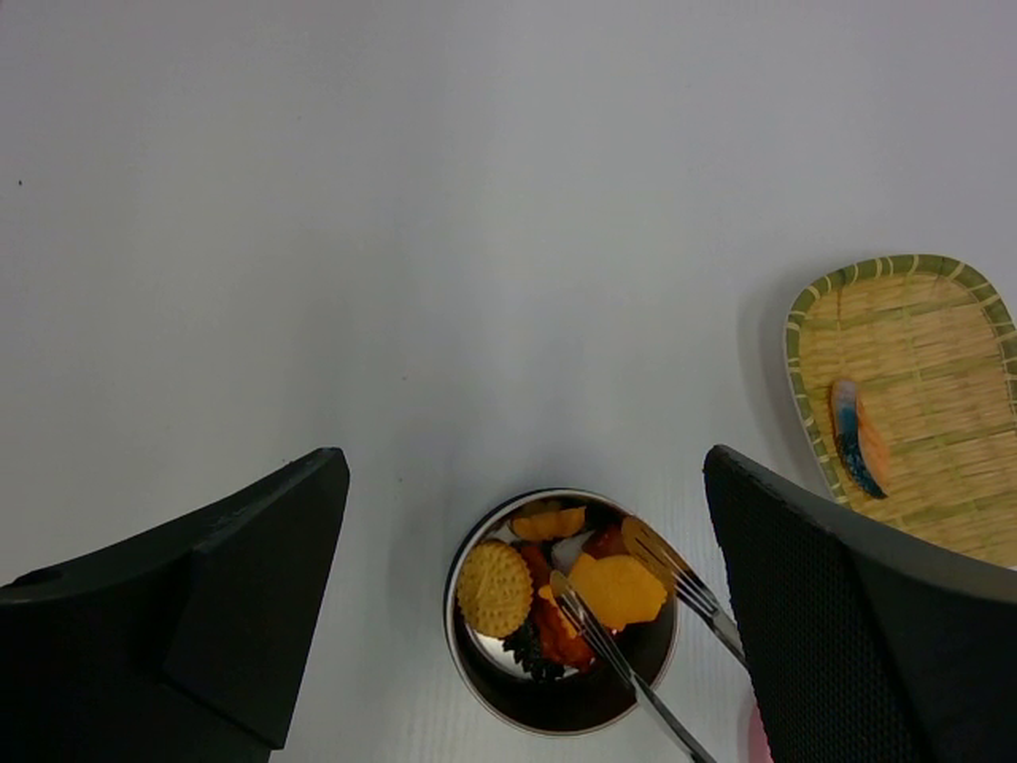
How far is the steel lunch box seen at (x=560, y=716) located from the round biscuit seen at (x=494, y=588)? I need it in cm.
Around 7.1 cm.
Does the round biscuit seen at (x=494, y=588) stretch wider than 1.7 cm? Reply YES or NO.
YES
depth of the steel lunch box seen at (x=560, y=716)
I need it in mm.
About 311 mm from the camera.
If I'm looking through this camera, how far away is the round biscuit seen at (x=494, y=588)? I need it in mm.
I'd say 318 mm.
